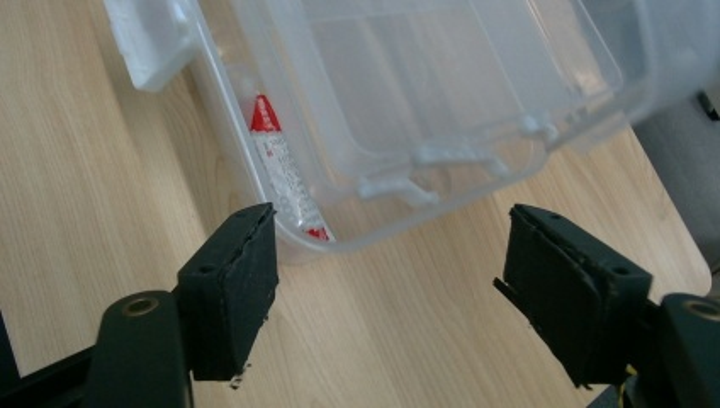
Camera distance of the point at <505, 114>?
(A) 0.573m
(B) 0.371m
B
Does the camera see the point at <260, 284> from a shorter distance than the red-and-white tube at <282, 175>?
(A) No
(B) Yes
B
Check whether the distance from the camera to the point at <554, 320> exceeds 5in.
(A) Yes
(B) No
B
